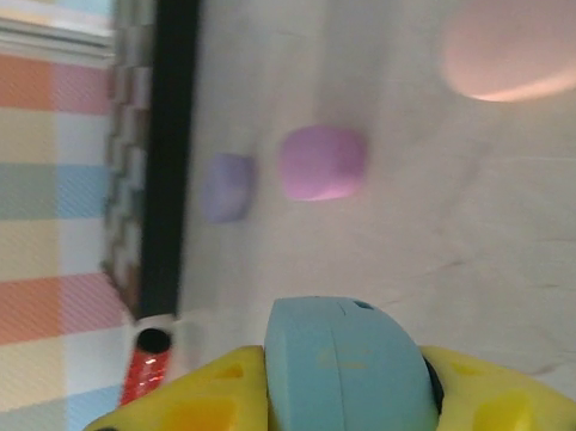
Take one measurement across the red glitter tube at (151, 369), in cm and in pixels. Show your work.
Actual size ≈ 3.8 cm
Endpoints: (129, 364), (164, 373)
Apparent size = √((164 - 129)² + (373 - 364)²) = 36 px
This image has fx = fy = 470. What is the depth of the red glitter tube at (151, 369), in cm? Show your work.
Depth = focal length · actual size / apparent size = 470 · 3.8 / 36 = 49.6 cm
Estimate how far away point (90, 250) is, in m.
0.735
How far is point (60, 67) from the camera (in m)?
0.768
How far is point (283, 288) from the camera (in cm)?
32.5
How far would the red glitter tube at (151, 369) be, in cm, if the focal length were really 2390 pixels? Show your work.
Depth = focal length · actual size / apparent size = 2390 · 3.8 / 36 = 252.3 cm
